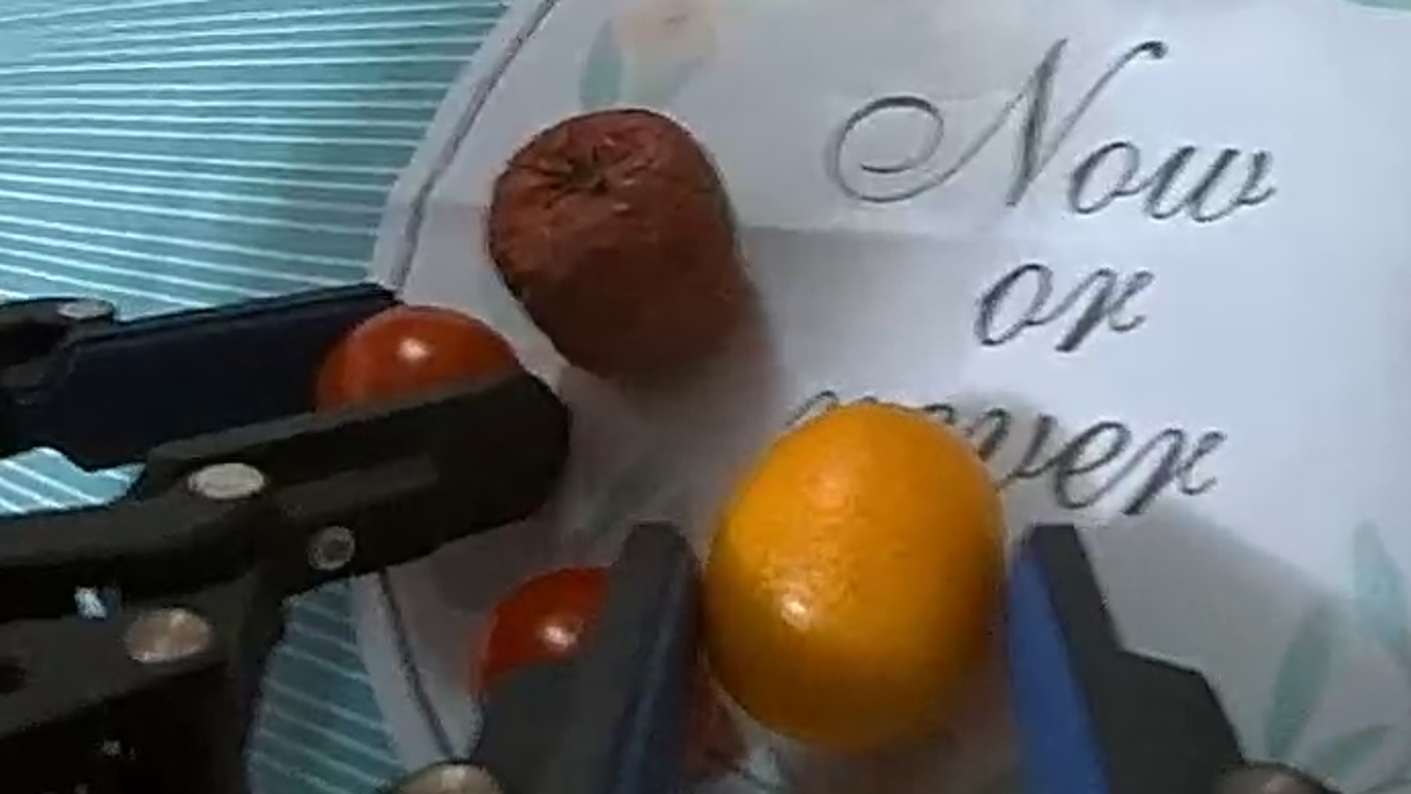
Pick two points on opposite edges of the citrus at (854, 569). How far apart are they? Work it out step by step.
Real span ≈ 3.7 cm
Opposite edges: (834, 759), (872, 401)
Span in pixels = √((872 - 834)² + (759 - 401)²) = 360 px
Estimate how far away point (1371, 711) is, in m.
0.118
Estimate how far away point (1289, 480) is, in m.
0.132
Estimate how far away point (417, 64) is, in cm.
20.7
